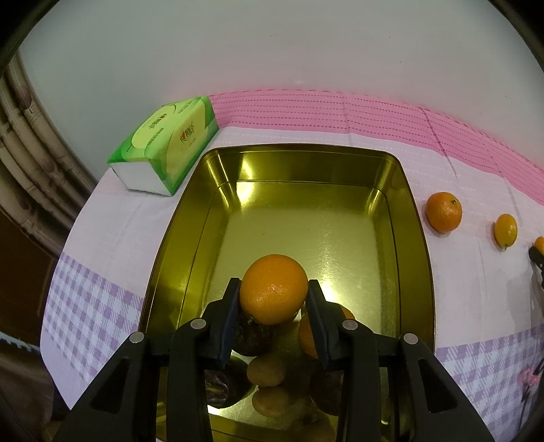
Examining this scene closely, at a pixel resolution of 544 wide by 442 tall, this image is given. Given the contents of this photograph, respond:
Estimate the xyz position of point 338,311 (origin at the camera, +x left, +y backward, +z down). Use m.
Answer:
(-0.030, -0.085, 0.036)

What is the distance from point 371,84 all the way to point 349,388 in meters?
0.409

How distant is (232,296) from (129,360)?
58 millimetres

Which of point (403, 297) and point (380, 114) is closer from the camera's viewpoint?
point (403, 297)

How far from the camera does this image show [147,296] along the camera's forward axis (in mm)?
112

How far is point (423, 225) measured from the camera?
0.538ft

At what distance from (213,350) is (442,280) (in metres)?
0.185

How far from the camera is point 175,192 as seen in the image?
0.221 meters

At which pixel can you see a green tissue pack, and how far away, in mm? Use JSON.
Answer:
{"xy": [167, 143], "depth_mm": 189}

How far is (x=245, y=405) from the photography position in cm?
11.0

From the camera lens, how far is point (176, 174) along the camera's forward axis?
0.215 m

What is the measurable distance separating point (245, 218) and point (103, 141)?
28.29 inches

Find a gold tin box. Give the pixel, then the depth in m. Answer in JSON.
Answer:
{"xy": [405, 190], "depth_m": 0.135}

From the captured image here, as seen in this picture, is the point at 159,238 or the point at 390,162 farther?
the point at 159,238

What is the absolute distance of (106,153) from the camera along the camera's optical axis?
558 millimetres

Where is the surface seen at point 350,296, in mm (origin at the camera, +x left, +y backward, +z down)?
(-58, -143, 49)

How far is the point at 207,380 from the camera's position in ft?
0.341

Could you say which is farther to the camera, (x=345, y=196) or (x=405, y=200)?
(x=345, y=196)

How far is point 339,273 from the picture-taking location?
0.153 meters
